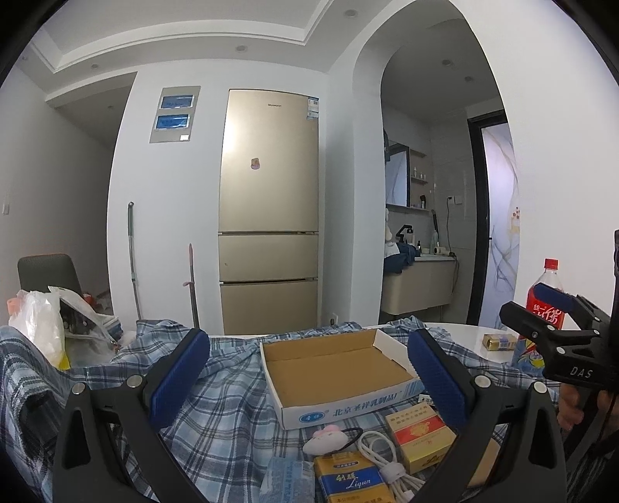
Input: Quick one: depth of pixel (315, 168)?
A. 0.808 m B. 1.216 m C. 1.831 m
Output: B. 1.216 m
Input: Under 2 m from the camera, pixel (224, 184)?
A. Yes B. No
Output: A. Yes
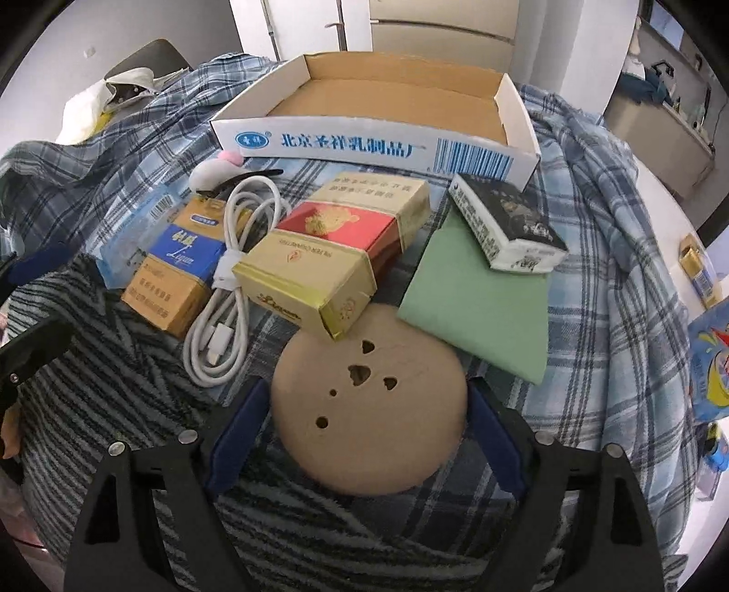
Input: Quick one: depth of pixel (354, 511)?
A. 0.050 m B. 0.096 m
Output: B. 0.096 m
Input: Under 0.3 m from the camera, pixel (279, 120)?
A. No B. Yes
Output: B. Yes
